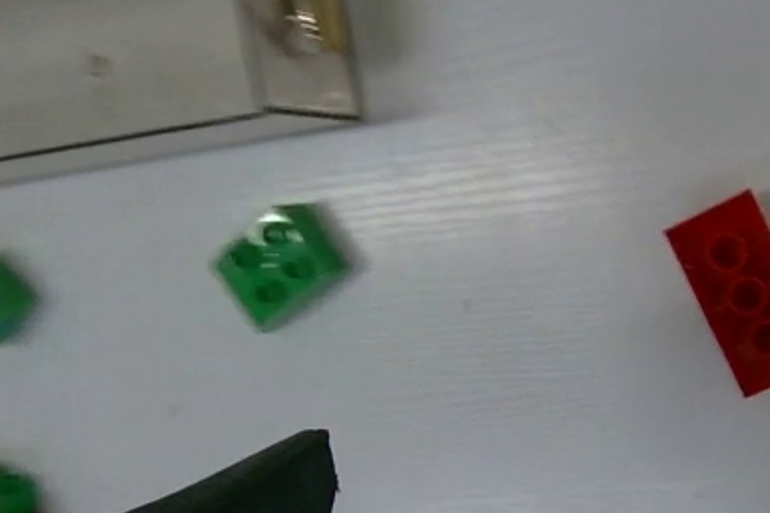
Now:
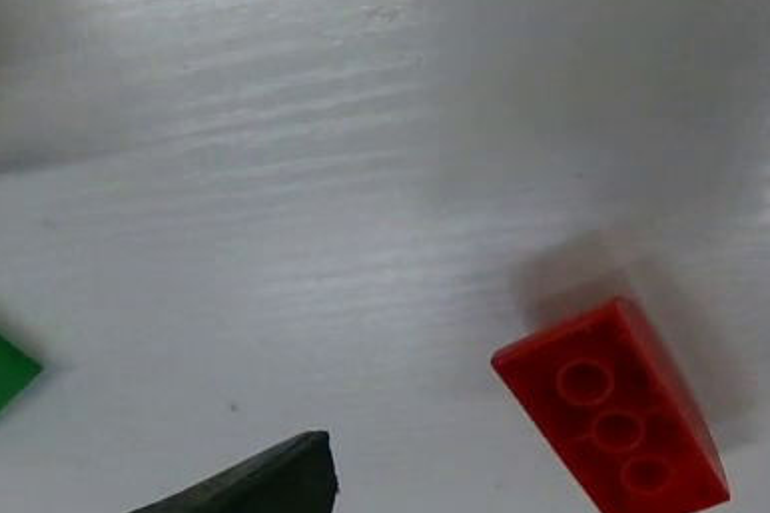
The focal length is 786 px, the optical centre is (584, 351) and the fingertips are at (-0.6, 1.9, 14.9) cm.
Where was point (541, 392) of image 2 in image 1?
[696, 259]
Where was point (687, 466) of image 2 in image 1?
out of view
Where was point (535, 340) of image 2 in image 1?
[695, 217]
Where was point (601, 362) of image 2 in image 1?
[738, 235]
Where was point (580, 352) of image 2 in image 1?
[724, 227]
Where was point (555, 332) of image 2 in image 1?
[708, 210]
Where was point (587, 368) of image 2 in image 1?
[729, 240]
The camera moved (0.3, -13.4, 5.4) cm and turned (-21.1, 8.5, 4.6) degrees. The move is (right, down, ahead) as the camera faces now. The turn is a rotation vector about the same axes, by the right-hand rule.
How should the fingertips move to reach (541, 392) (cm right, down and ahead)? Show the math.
Match in image 1: (696, 259)
Lens distortion: small
Corrected for the turn = (696, 259) rotated by (21.1, -8.5, -4.6) degrees = (563, -66)
Disparity in y = -66 − 392 = -458 px
Pixels from centre = -66 − 351 = -417 px
Depth = (focal length × move down − pixels from centre × move ahead) / disparity = (786 × (-13.4) − (-417) × 5.4) / (-458) = (-10532.4 − (-2251.8)) / (-458) = -8280.6 / (-458) = 18.1 cm
Right of the camera = (x − centre x) × depth / focal length = (541 − 584) × 18.1 / 786 = -1.0 cm
Down from the camera = (y − centre y) × depth / focal length = (392 − 351) × 18.1 / 786 = 0.9 cm
From the fingertips = (right, down, depth) − fingertips = (-1.0, 0.9, 18.1) − (-0.6, 1.9, 14.9) = (-0.4, -1.0, 3.2) cm
Between the fingers? no
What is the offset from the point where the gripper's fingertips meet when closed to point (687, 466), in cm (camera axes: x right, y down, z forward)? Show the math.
Match in image 1: out of view, so can't triangulate
Depth ≈ 19.3 cm
Right of the camera = (x − centre x) × depth / focal length = (687 − 584) × 19.3 / 786 = 2.5 cm
Down from the camera = (y − centre y) × depth / focal length = (466 − 351) × 19.3 / 786 = 2.8 cm
From the fingertips = (right, down, depth) − fingertips = (2.5, 2.8, 19.3) − (-0.6, 1.9, 14.9) = (3.1, 0.9, 4.4) cm
Between the fingers? no
